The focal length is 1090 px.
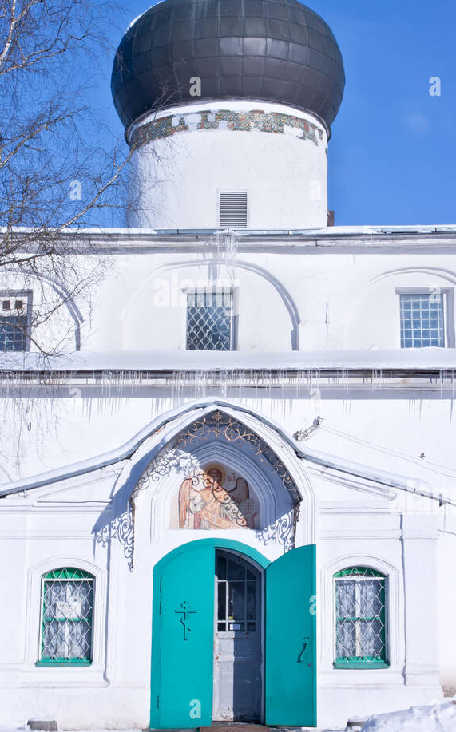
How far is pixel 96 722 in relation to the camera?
462 inches

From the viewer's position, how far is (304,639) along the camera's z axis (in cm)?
1183

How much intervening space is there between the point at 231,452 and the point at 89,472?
5.46ft

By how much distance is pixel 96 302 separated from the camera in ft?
50.5

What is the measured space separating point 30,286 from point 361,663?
6995 mm

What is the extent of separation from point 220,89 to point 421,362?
6048mm

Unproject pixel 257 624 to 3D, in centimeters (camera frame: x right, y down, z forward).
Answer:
(33, 292, 1238)

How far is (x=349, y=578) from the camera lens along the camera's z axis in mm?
12194

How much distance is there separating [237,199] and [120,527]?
6.72 metres

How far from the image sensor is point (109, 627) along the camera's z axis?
11883mm

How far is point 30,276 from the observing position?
15183 mm

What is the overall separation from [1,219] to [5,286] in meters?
3.43

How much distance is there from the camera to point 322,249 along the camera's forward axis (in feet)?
50.6

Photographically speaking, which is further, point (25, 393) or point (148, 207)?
point (148, 207)

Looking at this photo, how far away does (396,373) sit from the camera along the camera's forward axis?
1351 cm

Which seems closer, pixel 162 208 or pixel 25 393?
pixel 25 393

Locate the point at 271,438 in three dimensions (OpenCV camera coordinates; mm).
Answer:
(482, 798, 12011)

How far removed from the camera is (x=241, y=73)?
55.7 ft

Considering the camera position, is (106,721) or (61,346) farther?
(61,346)

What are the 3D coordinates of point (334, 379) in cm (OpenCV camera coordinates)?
(132, 17, 1362)

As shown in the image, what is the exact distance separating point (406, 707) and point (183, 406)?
4.00 m
